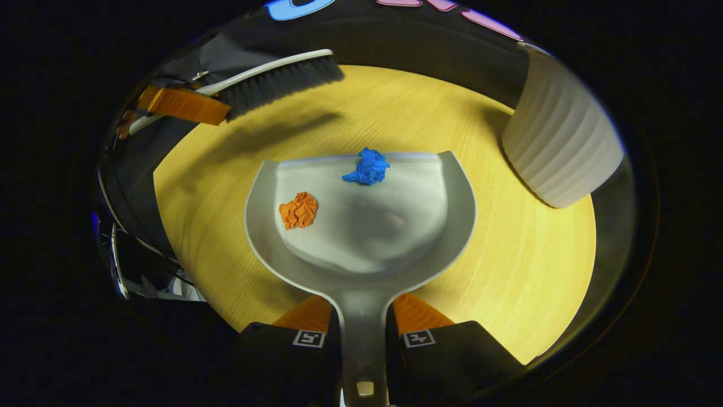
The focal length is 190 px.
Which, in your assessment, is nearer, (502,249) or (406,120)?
(502,249)

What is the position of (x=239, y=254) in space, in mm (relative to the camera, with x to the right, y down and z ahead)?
(-140, 60, 165)

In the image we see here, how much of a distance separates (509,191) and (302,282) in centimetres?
26.0

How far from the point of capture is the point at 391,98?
27.2 centimetres

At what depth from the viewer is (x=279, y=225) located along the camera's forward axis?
0.165 meters

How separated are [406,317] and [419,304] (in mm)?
18

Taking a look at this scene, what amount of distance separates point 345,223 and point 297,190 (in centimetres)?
6.4

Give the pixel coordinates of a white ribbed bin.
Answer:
(556,146)

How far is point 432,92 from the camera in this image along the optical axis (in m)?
0.283

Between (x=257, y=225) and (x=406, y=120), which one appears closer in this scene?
(x=257, y=225)

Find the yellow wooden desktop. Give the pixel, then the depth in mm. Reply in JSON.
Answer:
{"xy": [508, 265], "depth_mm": 138}

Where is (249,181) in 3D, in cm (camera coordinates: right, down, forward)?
(-15.6, -4.1, 21.2)

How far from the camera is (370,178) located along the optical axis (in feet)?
0.556

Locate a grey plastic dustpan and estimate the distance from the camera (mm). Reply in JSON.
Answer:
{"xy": [361, 226], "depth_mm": 164}

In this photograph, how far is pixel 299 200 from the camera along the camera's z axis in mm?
171

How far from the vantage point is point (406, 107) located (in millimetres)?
256

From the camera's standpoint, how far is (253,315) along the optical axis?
0.439 ft

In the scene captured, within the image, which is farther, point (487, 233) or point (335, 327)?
point (487, 233)

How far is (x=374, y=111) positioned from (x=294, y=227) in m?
0.234

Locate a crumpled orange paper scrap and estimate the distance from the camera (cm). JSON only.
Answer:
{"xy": [298, 209], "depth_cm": 16.7}

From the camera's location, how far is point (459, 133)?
0.736ft
